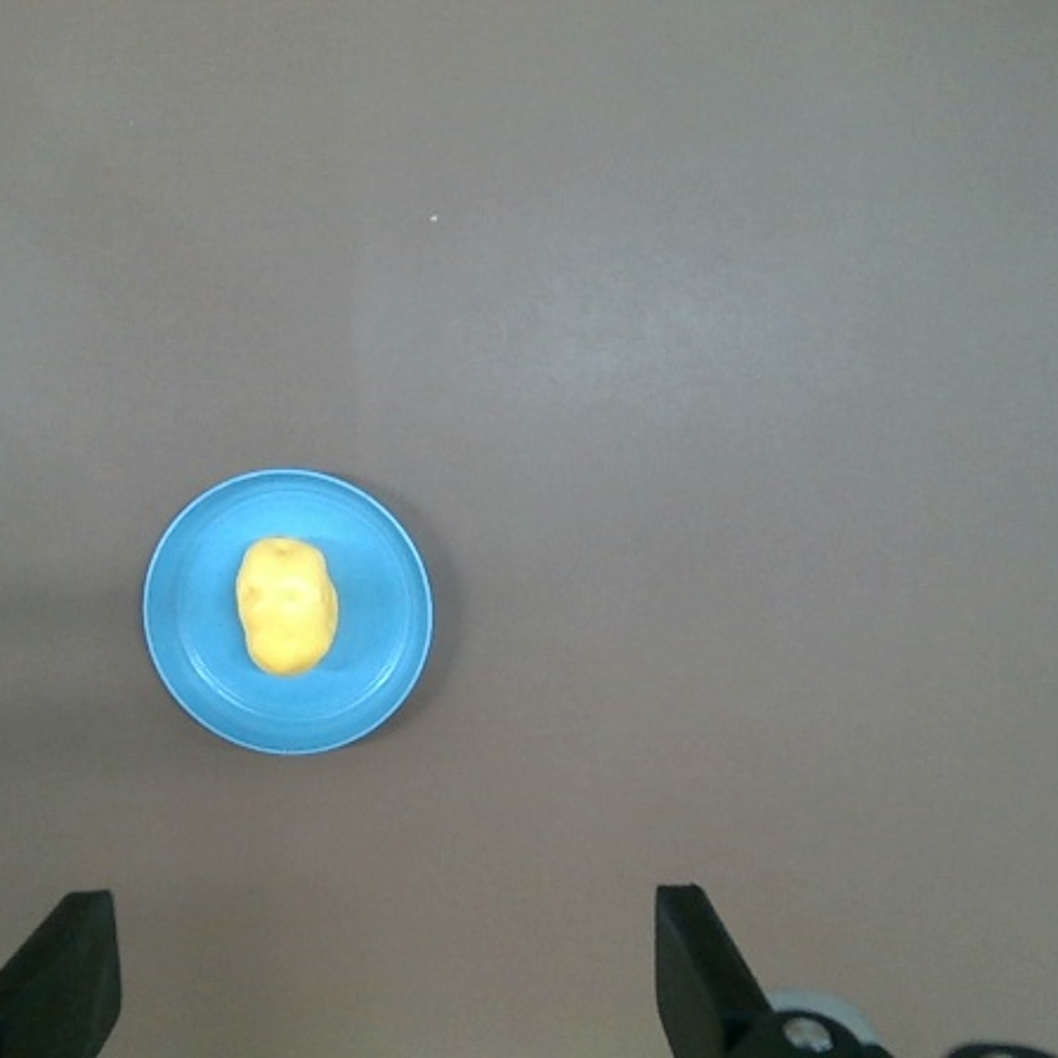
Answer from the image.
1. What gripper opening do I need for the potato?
65 mm
